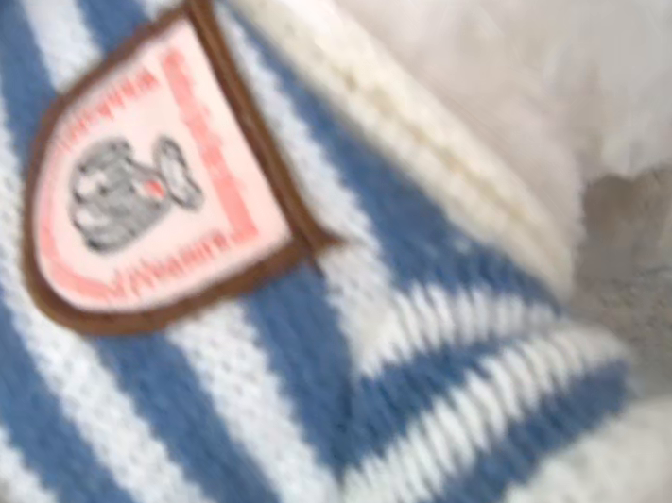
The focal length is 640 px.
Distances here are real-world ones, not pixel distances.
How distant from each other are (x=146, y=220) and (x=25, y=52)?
31mm

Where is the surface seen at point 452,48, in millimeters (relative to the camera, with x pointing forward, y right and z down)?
(76, 13, -21)

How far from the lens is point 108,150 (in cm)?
7.3

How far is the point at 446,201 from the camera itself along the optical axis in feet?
0.232

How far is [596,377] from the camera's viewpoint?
0.221ft

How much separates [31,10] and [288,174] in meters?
0.045

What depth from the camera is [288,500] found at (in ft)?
0.224

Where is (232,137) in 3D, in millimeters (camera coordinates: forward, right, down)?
(69, -12, -11)

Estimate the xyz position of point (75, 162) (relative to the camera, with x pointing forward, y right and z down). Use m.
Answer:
(0.074, -0.032, -0.010)

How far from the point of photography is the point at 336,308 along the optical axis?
6.7cm

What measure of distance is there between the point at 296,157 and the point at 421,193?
0.046 ft

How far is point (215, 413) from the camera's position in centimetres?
6.8

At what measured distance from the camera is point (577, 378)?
0.218 ft

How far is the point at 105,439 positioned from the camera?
6.9cm

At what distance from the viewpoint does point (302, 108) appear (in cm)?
7.0

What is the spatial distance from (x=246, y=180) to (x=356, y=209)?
1.2cm
